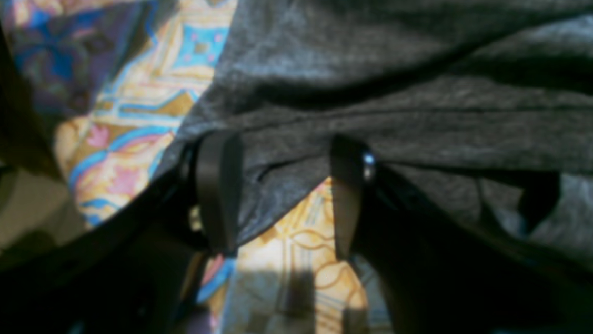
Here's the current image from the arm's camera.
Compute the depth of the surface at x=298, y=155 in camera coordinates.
approx. 4.2 in
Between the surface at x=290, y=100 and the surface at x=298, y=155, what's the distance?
approx. 0.8 in
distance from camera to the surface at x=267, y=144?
approx. 4.1 in
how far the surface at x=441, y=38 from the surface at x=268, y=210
approx. 3.5 in
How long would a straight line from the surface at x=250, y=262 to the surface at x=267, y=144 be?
approx. 1.8 in
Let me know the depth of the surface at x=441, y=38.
approx. 4.2 in
